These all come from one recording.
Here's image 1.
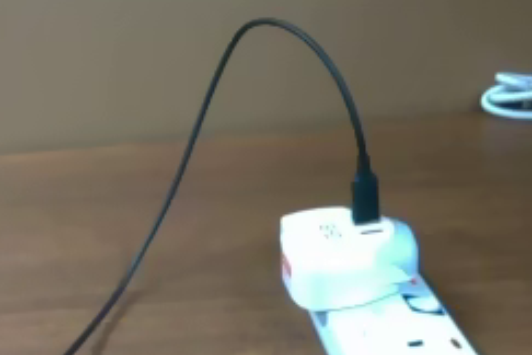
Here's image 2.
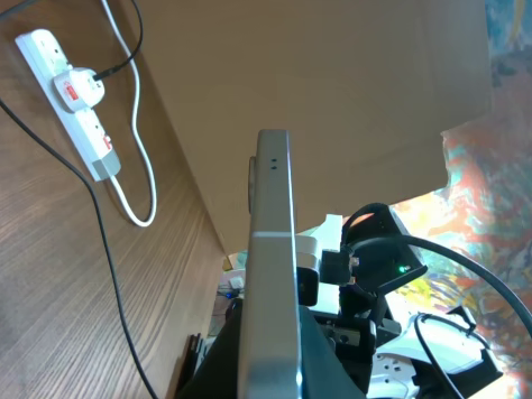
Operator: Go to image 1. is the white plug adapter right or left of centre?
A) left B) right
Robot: B
